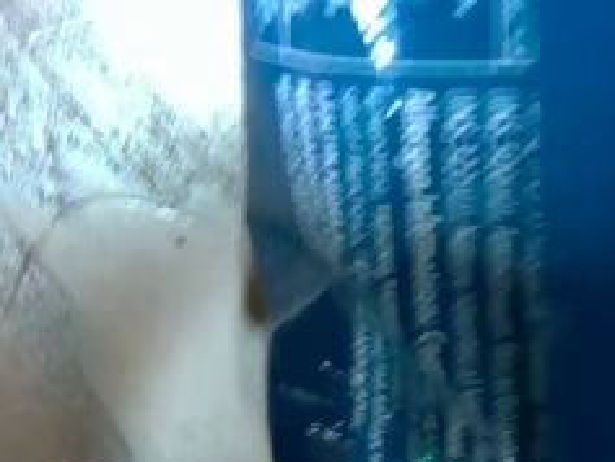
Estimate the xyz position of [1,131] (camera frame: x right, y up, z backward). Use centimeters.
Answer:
(-3.7, 1.3, -11.7)

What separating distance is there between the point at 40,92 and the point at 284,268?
0.049 m

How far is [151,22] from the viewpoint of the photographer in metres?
0.107

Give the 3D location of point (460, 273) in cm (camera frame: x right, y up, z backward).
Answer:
(1.3, -0.4, -6.8)

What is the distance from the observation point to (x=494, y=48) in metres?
0.060

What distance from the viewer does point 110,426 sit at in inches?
5.22

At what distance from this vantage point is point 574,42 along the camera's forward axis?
0.194 ft

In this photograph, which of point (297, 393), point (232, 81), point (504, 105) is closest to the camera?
point (504, 105)

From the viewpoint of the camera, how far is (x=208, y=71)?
10.8cm

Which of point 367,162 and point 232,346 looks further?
point 232,346

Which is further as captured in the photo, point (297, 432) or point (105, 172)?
point (105, 172)

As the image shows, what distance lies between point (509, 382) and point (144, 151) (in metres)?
0.062

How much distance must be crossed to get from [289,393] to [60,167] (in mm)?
49

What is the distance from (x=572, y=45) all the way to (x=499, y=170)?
1.1cm

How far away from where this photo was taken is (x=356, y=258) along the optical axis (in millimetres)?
72

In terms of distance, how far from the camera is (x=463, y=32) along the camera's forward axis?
0.197ft

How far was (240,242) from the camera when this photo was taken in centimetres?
11.6

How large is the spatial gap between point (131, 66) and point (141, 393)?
0.156 feet

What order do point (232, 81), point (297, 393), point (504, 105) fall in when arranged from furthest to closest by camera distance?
point (232, 81), point (297, 393), point (504, 105)

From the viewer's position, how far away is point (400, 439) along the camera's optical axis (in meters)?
0.079

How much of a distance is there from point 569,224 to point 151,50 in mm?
62

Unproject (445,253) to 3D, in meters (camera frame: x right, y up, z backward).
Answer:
(0.011, -0.002, -0.068)

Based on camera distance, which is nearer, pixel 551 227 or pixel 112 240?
pixel 551 227
